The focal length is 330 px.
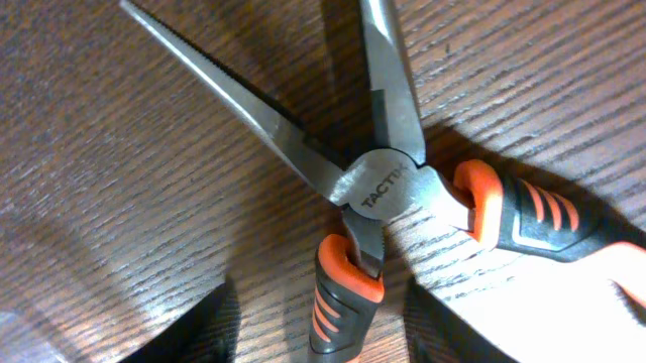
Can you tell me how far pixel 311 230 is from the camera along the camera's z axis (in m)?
0.09

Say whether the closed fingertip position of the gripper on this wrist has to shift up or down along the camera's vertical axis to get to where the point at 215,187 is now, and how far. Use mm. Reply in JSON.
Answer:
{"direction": "up", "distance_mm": 33}

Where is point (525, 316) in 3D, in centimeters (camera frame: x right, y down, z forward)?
(6.3, 4.2, 10.0)

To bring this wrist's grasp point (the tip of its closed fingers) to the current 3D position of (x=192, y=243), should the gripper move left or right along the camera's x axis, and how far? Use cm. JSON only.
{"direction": "left", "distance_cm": 3.5}

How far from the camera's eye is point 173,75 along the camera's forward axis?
7.3 cm

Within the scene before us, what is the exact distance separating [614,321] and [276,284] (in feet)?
0.34

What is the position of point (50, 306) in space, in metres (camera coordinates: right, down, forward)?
(-0.082, 0.038, 0.099)

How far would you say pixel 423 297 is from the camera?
82mm

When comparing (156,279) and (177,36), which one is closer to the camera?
(177,36)

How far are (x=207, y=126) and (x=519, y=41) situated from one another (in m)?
0.07

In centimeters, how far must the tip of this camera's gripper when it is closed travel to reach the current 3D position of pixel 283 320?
1.5

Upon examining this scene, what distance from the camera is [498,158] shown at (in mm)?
80

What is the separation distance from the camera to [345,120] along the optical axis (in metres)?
0.08

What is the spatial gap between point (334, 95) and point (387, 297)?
0.200ft

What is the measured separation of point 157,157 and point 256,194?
2.6cm

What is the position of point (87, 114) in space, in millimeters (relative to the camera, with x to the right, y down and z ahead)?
(-55, -16, 77)

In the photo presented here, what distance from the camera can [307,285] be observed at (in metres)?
0.10

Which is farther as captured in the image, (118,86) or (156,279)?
(156,279)

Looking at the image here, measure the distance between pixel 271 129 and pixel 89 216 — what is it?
6.0 centimetres

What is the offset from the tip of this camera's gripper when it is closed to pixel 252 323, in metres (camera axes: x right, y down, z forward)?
(-0.021, 0.009, 0.006)

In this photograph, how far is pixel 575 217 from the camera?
70mm

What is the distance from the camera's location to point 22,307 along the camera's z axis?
9.9 cm

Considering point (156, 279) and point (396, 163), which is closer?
point (396, 163)

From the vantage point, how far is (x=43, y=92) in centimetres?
7.5

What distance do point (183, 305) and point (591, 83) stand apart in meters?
0.12
